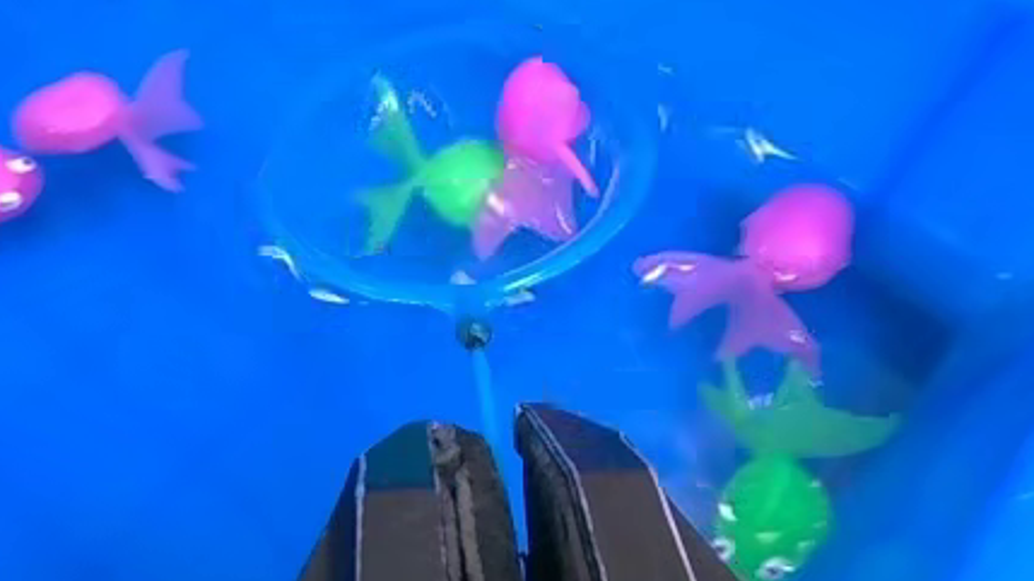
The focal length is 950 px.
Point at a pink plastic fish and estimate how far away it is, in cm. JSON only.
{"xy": [80, 112], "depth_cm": 19.6}
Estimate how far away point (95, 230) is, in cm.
19.6
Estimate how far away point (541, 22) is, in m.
0.194
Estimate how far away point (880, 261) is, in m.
0.169
